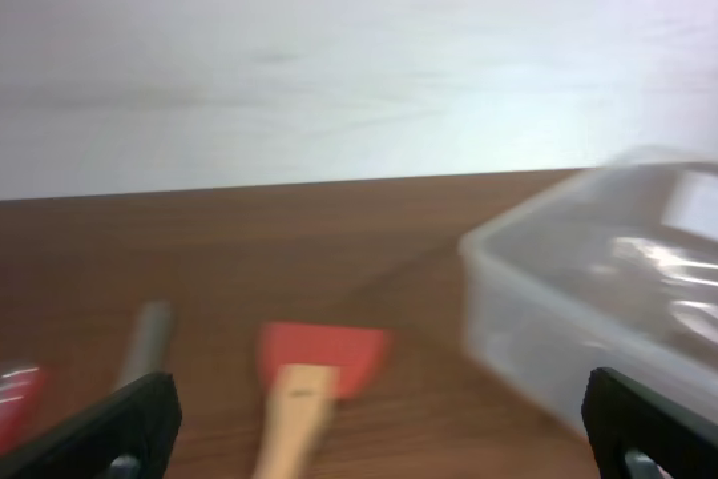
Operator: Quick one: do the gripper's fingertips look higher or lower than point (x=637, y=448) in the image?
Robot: The gripper's fingertips are higher in the image.
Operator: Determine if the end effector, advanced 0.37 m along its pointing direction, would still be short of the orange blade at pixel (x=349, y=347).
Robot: No.
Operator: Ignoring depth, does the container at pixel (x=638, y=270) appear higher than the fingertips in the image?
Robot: Yes.
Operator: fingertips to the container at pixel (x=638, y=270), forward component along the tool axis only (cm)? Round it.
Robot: 30 cm forward.
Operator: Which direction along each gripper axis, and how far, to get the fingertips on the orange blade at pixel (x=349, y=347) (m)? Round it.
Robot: Shift 0.03 m left, 0.15 m down and 0.19 m forward.
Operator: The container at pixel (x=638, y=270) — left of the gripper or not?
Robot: No.
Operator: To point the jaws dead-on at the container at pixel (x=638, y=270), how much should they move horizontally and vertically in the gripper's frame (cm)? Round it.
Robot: To line the gripper up with the container at pixel (x=638, y=270) in its own frame, it should move 26 cm right and 14 cm down.
